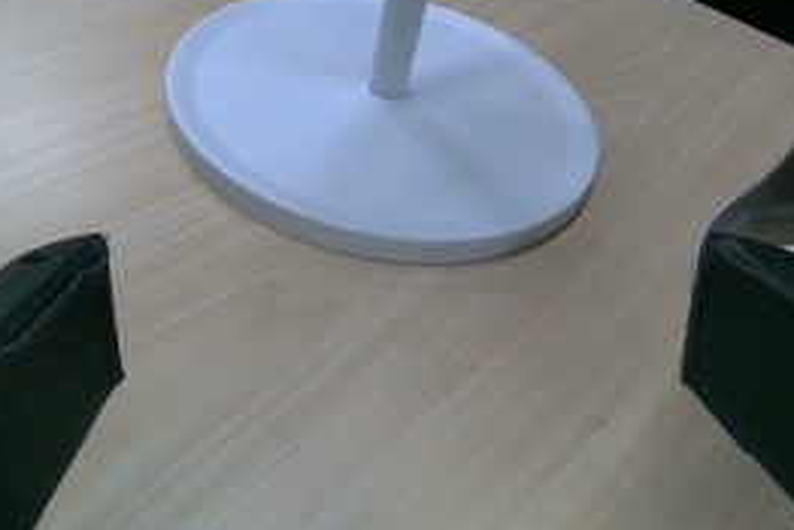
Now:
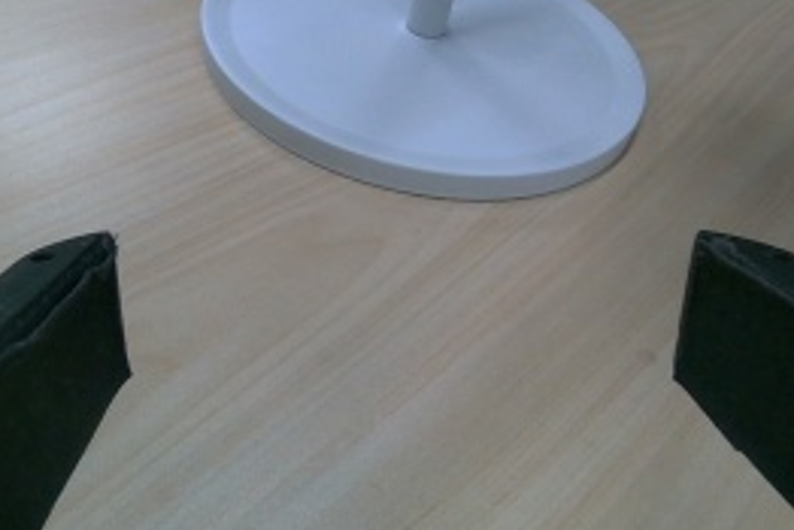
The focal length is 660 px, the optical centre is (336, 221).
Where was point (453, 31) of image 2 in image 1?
[412, 91]
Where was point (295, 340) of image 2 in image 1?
[249, 412]
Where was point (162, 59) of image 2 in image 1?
[126, 121]
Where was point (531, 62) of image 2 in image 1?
[489, 122]
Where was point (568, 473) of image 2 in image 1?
out of view
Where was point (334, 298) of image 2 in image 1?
[289, 367]
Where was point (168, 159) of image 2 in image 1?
[129, 225]
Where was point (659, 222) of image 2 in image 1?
[610, 283]
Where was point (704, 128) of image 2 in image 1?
[656, 186]
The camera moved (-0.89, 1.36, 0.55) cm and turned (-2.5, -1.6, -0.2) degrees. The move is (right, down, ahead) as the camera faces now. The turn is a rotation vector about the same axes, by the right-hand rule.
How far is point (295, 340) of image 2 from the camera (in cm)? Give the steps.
Same point in image 1: (249, 412)
Lens distortion: small
With the camera's turn undone = (249, 412) rotated by (2.5, 1.6, 0.2) degrees = (268, 380)
Disparity in y = 380 - 340 = 40 px
Pixels from centre = 380 - 221 = 159 px
Depth = (focal length * move down - pixels from centre * move ahead) / disparity = (660 * 1.36 - 159 * 0.55) / 40 = (897.6 - 87.45) / 40 = 810.15 / 40 = 20.3 cm
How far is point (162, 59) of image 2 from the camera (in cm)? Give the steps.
Same point in image 1: (126, 121)
Lens distortion: small
With the camera's turn undone = (126, 121) rotated by (2.5, 1.6, 0.2) degrees = (145, 92)
Disparity in y = 92 - 59 = 33 px
Pixels from centre = 92 - 221 = -129 px
Depth = (focal length * move down - pixels from centre * move ahead) / disparity = (660 * 1.36 - (-129) * 0.55) / 33 = (897.6 - (-70.95)) / 33 = 968.55 / 33 = 29.3 cm
